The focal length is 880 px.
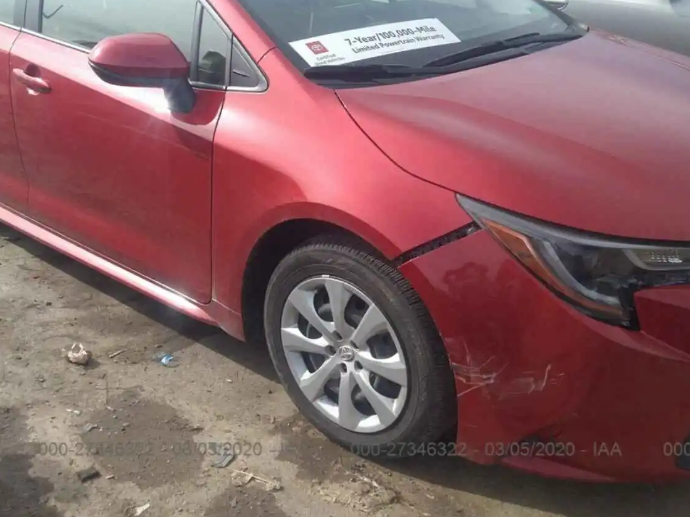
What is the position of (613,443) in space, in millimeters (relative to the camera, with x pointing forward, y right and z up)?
(2289, 693, -476)

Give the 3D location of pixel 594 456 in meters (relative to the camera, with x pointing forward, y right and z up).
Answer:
(2.32, 0.65, -0.52)

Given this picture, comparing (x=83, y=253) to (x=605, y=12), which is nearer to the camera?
(x=83, y=253)

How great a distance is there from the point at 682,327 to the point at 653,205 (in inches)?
12.8

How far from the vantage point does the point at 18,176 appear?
12.1ft

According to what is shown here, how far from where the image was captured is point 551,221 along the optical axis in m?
2.22

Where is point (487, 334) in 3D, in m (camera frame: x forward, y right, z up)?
(2.27, 0.37, -0.19)

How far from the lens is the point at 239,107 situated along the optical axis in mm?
2766

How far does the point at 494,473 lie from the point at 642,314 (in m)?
0.82

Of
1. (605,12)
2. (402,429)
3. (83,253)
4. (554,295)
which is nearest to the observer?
(554,295)

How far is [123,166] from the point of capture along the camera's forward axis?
123 inches

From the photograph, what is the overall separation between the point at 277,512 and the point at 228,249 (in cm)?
84

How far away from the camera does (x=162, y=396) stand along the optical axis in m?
3.14

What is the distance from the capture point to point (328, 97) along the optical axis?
262 cm

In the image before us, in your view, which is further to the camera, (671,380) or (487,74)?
(487,74)

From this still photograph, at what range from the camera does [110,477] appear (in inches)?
108

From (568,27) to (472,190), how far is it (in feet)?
5.18

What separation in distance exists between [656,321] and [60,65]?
2.33m

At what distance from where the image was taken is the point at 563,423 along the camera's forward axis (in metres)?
2.28

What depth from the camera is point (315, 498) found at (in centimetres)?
265

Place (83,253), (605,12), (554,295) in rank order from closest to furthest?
(554,295) → (83,253) → (605,12)

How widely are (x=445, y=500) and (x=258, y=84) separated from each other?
1.39 metres

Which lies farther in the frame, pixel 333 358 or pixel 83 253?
pixel 83 253
